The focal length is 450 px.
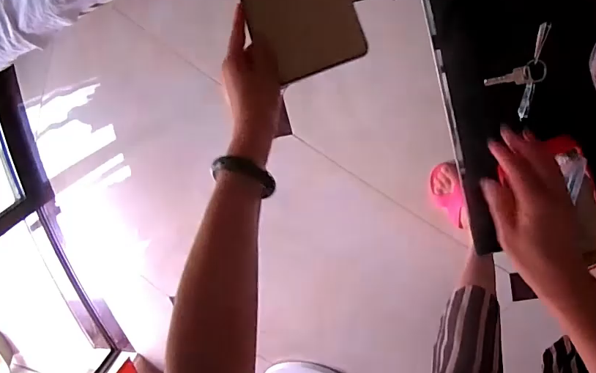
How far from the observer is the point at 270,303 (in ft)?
4.466

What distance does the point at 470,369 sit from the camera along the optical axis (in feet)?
1.967

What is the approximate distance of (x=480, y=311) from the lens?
0.718 metres

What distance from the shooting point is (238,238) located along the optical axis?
0.388 metres

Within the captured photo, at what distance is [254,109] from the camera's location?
44.8 centimetres

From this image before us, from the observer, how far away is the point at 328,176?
3.704 ft

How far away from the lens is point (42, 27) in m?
0.750

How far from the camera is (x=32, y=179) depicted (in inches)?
60.27

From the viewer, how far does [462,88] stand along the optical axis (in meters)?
0.552

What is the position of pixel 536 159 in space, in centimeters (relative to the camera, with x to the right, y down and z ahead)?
(21.7, -2.4, 37.2)
